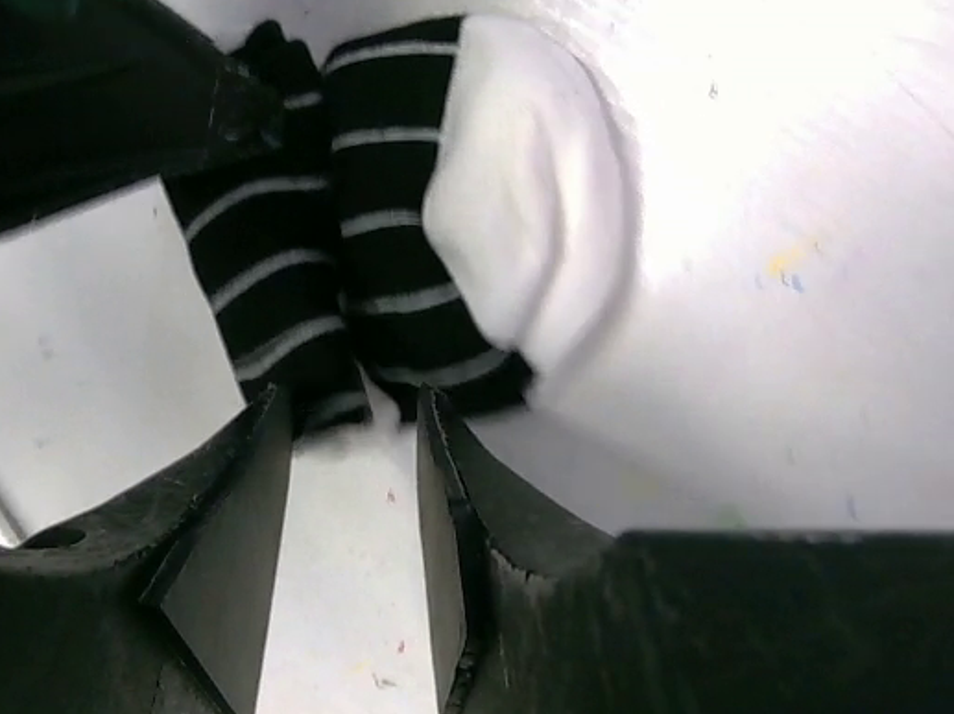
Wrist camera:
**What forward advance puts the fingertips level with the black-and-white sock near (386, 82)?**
About 0.051 m, forward only.

